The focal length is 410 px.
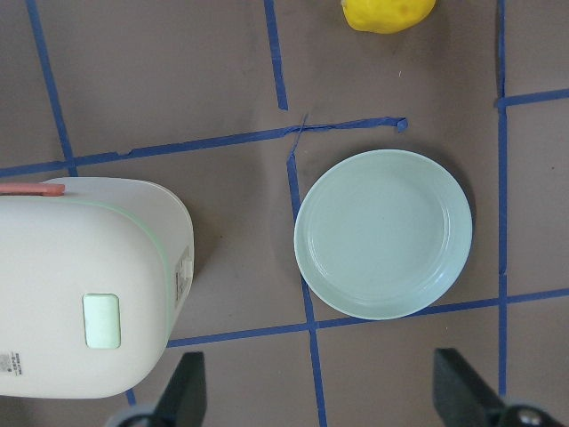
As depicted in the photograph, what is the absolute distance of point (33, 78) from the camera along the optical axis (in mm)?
436

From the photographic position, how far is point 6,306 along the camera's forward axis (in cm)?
29.8

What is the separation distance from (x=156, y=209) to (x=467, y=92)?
34.7 centimetres

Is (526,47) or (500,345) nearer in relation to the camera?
(526,47)

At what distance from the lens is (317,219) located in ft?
1.532

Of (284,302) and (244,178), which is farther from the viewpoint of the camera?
(284,302)

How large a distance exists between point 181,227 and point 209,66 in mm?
174

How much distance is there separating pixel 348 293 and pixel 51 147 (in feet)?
1.240

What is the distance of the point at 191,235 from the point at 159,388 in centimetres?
23.2

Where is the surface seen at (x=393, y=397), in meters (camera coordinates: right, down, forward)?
(0.137, 0.246, 0.541)

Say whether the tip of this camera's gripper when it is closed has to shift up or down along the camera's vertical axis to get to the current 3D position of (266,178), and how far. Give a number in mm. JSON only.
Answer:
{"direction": "up", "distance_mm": 97}

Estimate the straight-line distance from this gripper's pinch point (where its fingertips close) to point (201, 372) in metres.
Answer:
0.045

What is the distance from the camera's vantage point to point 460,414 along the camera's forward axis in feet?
0.415

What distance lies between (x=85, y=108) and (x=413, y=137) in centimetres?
36.1

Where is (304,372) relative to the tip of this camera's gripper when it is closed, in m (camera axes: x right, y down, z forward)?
(0.008, 0.148, 0.370)

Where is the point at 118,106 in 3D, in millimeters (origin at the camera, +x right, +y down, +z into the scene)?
(-186, -113, 445)

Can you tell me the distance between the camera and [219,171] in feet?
1.525

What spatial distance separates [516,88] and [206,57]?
0.337 m

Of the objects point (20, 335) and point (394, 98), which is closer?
point (20, 335)

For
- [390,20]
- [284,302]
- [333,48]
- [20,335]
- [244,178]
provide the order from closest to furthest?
1. [20,335]
2. [390,20]
3. [333,48]
4. [244,178]
5. [284,302]

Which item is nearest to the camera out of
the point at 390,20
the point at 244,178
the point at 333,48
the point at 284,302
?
the point at 390,20

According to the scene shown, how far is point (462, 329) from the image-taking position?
20.43 inches

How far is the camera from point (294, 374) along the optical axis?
1.739ft

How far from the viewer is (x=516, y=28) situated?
0.433m

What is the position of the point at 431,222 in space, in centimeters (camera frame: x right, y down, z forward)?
(16.4, 1.4, 47.5)

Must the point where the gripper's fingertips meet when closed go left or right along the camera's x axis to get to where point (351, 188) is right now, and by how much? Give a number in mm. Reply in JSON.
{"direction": "right", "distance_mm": 59}

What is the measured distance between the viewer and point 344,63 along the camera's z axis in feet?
1.439
